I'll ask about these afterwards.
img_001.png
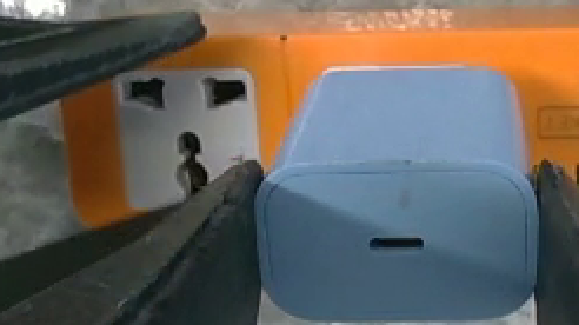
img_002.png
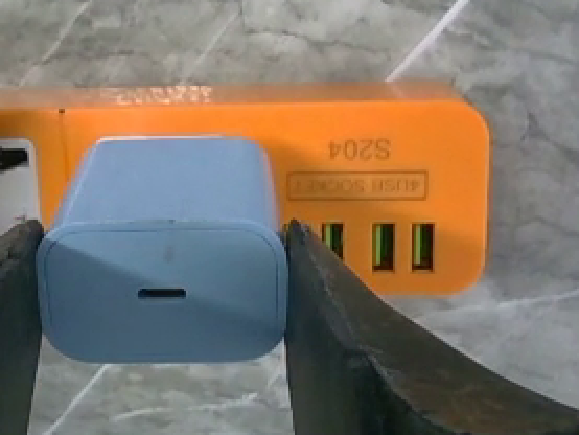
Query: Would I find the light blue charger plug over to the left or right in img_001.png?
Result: right
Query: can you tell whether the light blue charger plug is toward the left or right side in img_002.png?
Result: left
